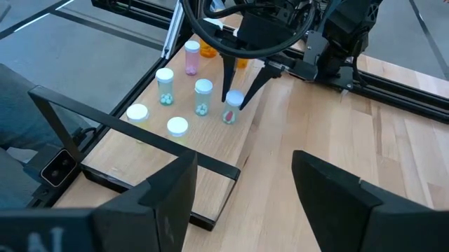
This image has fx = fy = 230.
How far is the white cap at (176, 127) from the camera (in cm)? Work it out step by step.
Actual size ~ 2.5 cm
Endpoints: (167, 127), (187, 127)
Size in pixels = 187 - 167 = 20 px
Distance from the camera = focal length * actual size / size in pixels = 230 * 2.5 / 20 = 28.8 cm
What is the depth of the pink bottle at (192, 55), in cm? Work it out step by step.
Actual size ~ 6.5 cm
Endpoints: (192, 40), (192, 75)
Size in pixels = 75 - 40 = 35 px
Distance from the camera = focal length * actual size / size in pixels = 230 * 6.5 / 35 = 42.7 cm
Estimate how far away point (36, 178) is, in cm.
28.4
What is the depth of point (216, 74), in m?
0.456
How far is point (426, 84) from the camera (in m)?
0.622
